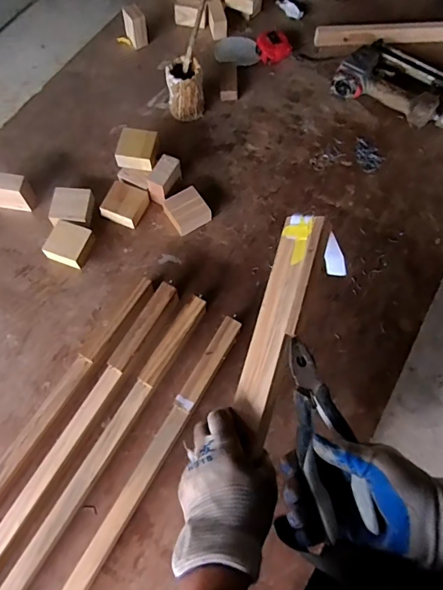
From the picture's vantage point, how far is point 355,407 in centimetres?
61.7

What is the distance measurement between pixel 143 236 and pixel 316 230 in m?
0.334

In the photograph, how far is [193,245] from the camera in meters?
0.720

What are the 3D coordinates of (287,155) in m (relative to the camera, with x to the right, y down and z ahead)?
(0.122, -0.259, 0.787)

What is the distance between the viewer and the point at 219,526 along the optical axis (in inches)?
15.35

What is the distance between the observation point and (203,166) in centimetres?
78.1

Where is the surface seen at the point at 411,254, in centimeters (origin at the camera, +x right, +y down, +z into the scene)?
(31.9, -6.8, 71.5)

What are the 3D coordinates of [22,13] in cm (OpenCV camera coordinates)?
(-89.3, -126.7, 191.2)

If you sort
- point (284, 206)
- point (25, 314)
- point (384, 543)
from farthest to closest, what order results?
1. point (284, 206)
2. point (25, 314)
3. point (384, 543)

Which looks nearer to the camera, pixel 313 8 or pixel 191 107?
pixel 191 107

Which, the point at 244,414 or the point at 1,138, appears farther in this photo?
the point at 1,138

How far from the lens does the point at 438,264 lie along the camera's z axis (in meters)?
0.703

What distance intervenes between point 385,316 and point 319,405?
0.963 feet

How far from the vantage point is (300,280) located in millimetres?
492

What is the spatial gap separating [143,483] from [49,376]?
214 mm

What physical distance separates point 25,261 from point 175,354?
0.308m

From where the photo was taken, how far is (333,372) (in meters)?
0.637

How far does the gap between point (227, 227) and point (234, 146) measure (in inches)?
6.74

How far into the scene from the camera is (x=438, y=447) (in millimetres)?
1307

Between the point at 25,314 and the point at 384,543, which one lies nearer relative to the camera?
the point at 384,543

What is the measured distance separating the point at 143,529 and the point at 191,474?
19.7cm

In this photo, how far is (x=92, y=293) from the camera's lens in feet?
2.261

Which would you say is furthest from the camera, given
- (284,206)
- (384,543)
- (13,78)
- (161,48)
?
(13,78)
